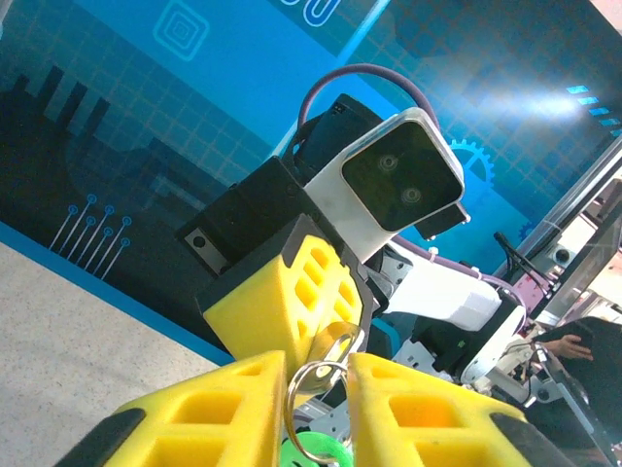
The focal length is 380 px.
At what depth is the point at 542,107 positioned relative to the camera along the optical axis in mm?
699

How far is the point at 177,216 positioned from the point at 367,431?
0.71 m

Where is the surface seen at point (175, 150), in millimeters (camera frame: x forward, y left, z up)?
(682, 245, 149)

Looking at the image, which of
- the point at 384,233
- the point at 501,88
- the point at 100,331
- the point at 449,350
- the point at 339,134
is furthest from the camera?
the point at 501,88

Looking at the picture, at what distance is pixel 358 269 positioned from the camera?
0.561ft

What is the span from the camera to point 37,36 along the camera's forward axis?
2.025ft

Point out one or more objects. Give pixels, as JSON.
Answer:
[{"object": "green tag", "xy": [333, 448]}]

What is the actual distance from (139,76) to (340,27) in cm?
35.3

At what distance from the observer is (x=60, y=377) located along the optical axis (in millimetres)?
515

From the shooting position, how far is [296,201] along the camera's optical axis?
0.17 m

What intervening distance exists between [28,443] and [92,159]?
0.46 metres

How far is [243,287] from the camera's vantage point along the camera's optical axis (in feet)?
0.41

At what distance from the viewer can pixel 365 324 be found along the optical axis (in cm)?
15.2

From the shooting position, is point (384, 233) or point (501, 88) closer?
point (384, 233)

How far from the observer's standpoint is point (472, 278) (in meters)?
0.41

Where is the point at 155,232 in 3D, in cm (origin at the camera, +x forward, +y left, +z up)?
(72.5, 30.0, 0.2)

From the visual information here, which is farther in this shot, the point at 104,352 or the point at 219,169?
the point at 219,169

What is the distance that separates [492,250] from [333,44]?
0.51 m
